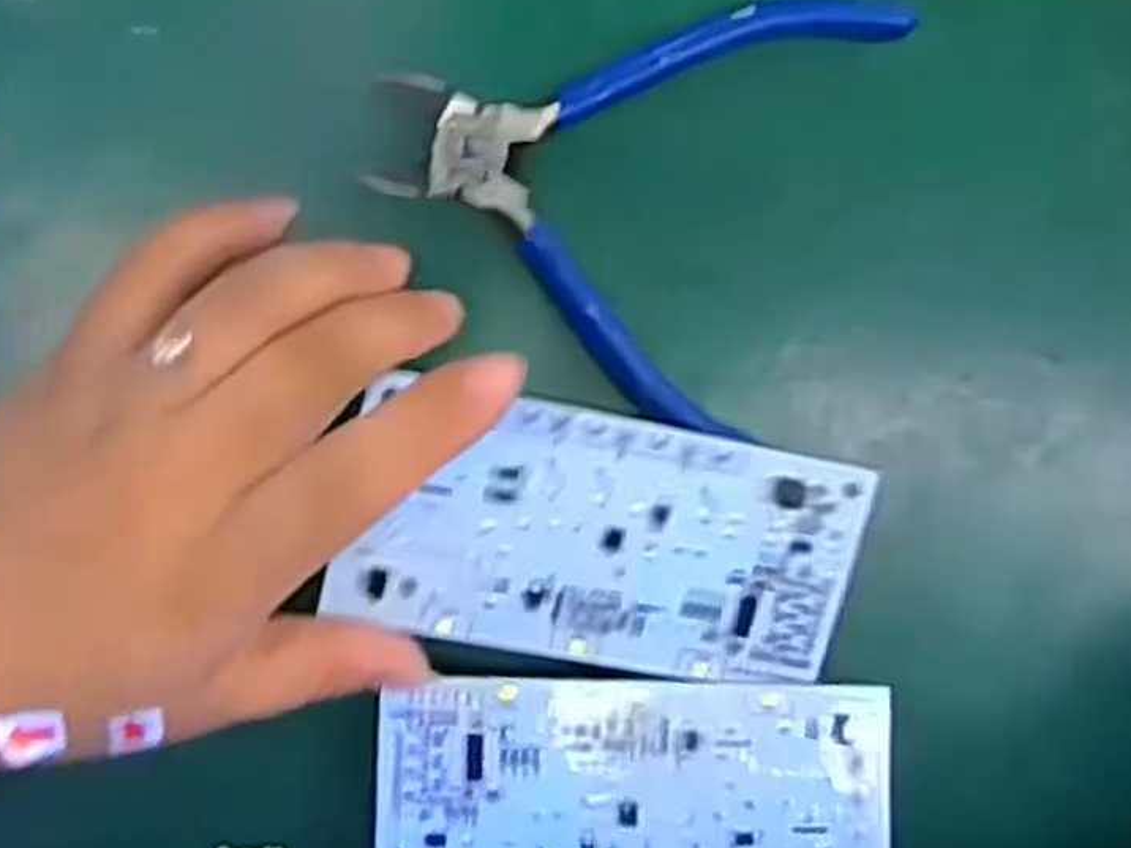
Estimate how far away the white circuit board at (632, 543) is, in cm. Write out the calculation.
Opposite edges: (334, 559), (825, 661)
Physical size ≈ 10.9 cm
Size in the image = √((825 − 334)² + (661 − 559)²) = 501 px
Focal length ≈ 1230 px
Depth = focal length × physical size / size in the image = 1230 × 10.9 / 501 = 26.8 cm
